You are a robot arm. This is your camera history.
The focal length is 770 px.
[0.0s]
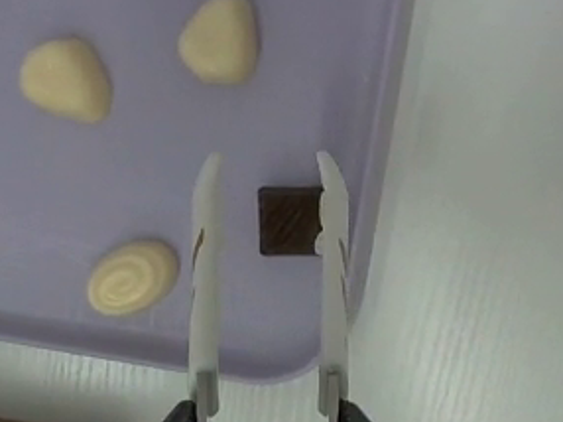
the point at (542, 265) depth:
300 millimetres
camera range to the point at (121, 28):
307 millimetres
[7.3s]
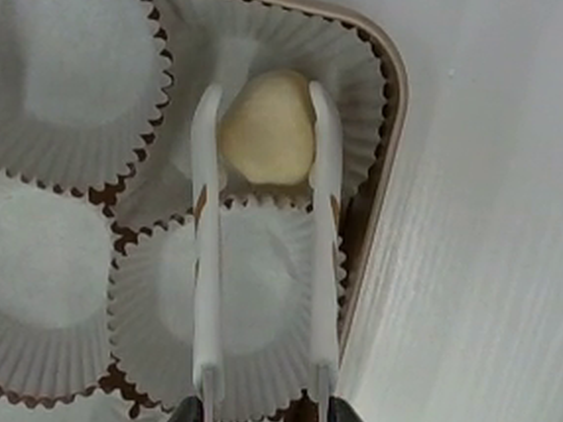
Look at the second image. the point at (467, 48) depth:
252 millimetres
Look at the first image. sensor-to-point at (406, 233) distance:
303 millimetres
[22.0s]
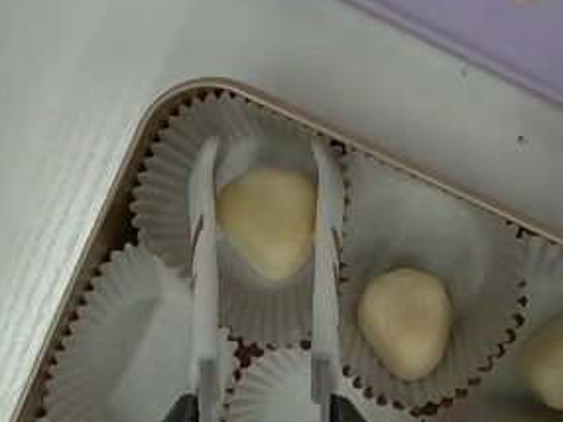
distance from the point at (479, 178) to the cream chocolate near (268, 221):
84 millimetres
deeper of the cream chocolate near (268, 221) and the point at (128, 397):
the point at (128, 397)
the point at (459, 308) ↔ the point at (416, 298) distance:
20 millimetres
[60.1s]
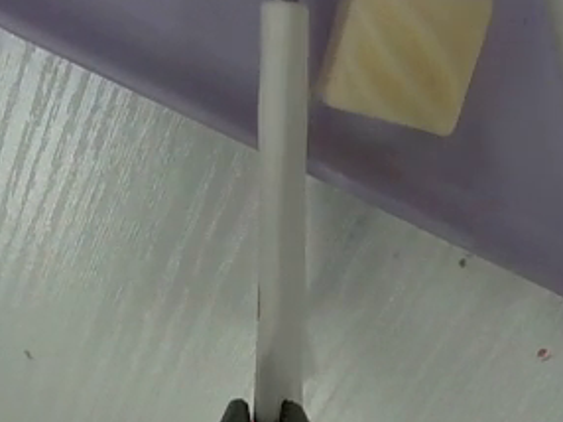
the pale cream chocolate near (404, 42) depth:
137 millimetres
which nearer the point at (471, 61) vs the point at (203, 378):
the point at (471, 61)
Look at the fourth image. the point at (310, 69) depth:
150 millimetres
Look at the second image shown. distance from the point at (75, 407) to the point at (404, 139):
136 millimetres
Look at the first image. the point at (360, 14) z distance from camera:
298 millimetres
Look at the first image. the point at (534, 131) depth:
296 millimetres
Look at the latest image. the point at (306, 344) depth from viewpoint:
168 millimetres
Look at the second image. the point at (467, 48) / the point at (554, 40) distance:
28 millimetres
